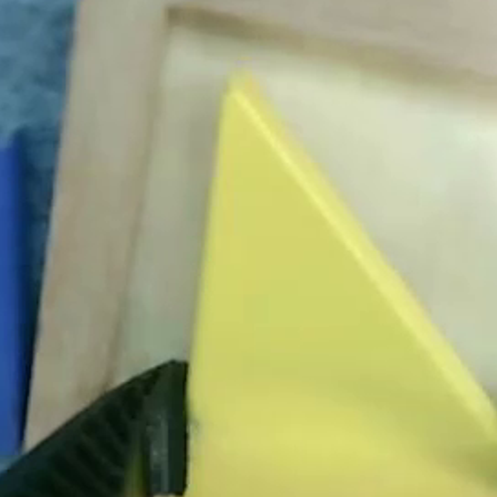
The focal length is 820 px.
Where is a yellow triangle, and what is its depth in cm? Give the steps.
Position in the image: (348, 444)
Edge pixels: (192, 369), (490, 404)
Size in the image = √((490 − 192)² + (404 − 369)²) = 300 px
Physical size ≈ 3.9 cm
Depth = focal length × physical size / size in the image = 820 × 3.9 / 300 = 10.7 cm
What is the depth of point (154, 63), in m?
0.09
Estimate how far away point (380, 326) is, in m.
0.10
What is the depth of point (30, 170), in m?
0.11
